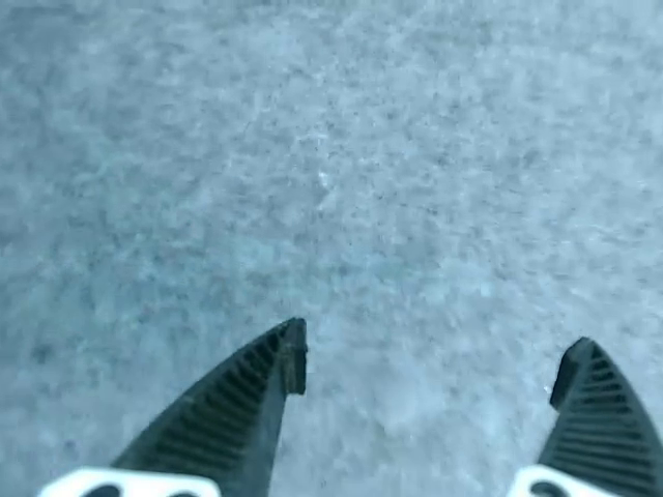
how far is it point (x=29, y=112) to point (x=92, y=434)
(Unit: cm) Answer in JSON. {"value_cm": 10.1}
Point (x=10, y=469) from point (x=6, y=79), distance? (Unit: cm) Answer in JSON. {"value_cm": 12.0}
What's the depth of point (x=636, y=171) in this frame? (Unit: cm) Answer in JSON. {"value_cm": 16.5}
